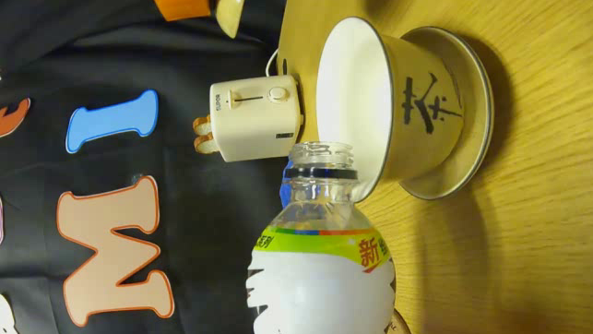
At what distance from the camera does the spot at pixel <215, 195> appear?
Roughly 28.1 in.

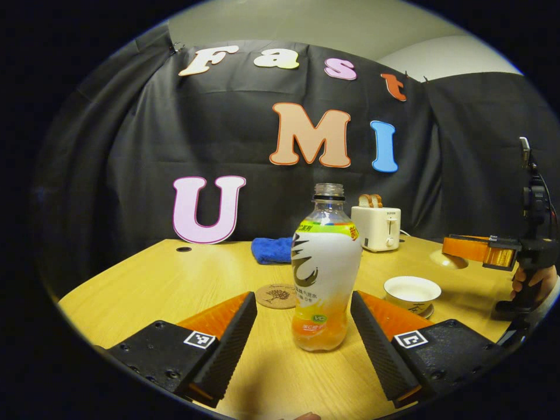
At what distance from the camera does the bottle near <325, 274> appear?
Roughly 5.6 in.

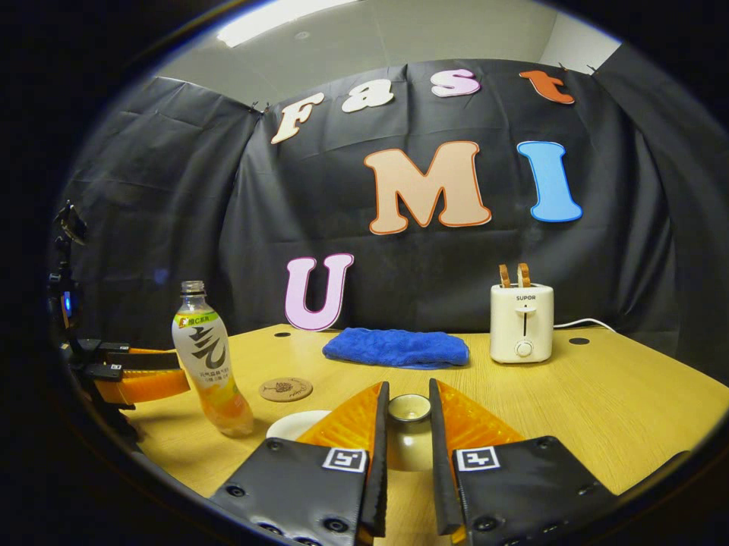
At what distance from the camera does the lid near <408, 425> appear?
Roughly 4.0 in.

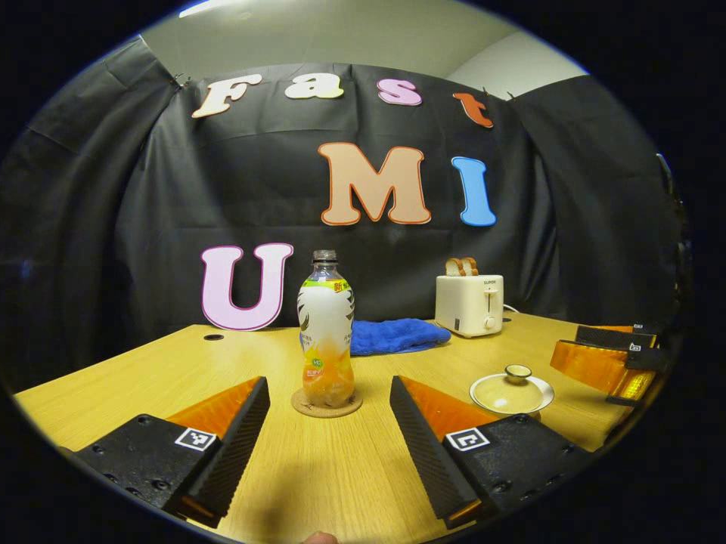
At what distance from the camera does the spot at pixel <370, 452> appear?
Roughly 6.3 in.

